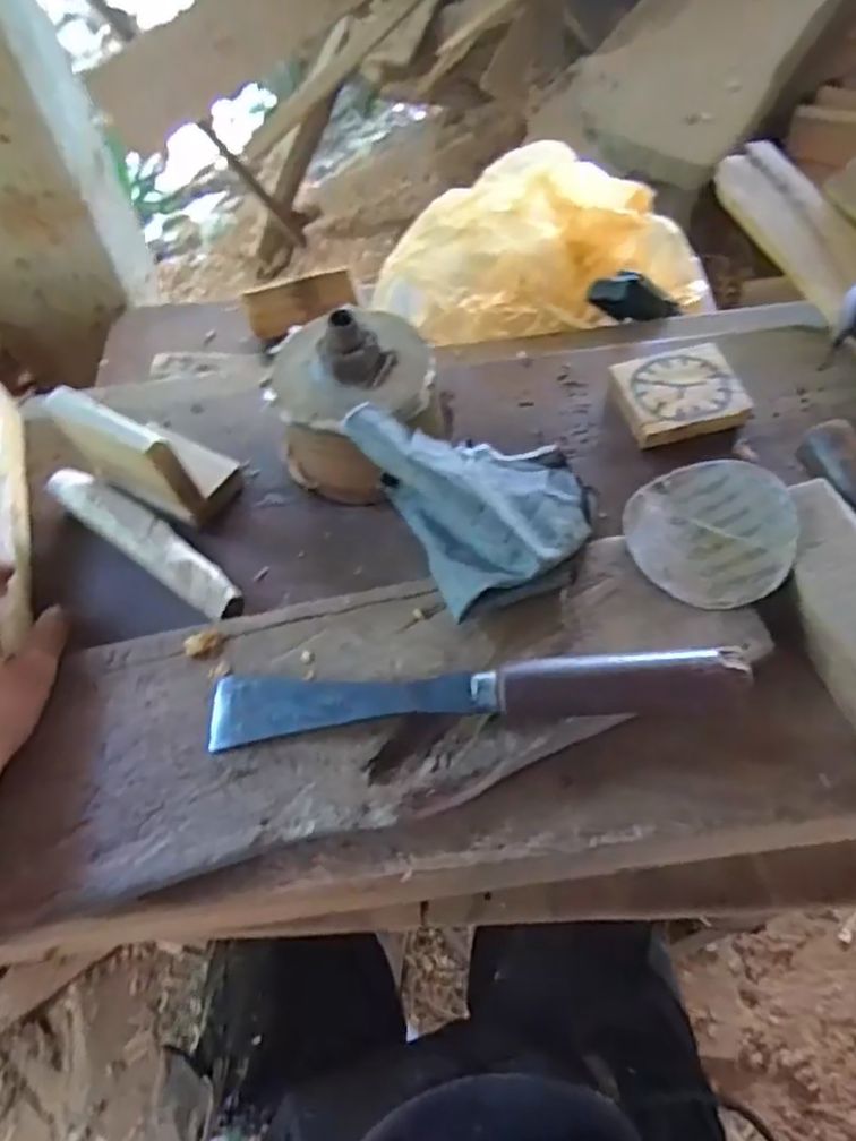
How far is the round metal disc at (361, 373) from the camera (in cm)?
43.9
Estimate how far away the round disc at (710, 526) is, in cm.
41.4
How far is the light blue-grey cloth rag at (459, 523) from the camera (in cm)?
43.1
